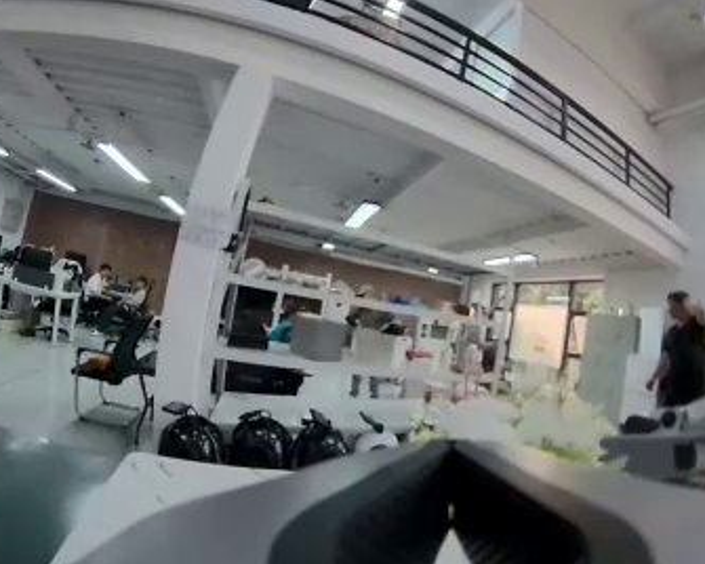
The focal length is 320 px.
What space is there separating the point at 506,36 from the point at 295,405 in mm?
4448

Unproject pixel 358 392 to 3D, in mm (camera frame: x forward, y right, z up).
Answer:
(4453, 48, -1571)

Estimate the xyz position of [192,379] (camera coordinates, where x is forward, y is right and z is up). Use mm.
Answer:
(1668, -868, -506)

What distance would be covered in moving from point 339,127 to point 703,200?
499.1cm

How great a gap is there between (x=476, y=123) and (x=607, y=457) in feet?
8.192

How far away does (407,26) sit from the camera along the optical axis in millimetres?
2409

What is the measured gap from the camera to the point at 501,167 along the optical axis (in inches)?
86.58

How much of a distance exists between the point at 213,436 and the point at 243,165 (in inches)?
57.34

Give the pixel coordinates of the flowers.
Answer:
(535, 424)

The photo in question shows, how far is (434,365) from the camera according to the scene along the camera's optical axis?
2396 millimetres

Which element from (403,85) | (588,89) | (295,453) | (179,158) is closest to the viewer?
(295,453)

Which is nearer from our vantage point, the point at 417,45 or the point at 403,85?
the point at 403,85

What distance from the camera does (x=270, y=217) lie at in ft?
6.947

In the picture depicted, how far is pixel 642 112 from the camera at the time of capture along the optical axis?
127.29 inches

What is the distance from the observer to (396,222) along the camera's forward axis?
4949 mm

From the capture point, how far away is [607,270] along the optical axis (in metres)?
4.179

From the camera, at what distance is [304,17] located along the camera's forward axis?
1.744 meters

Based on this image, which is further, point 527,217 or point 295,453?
point 527,217
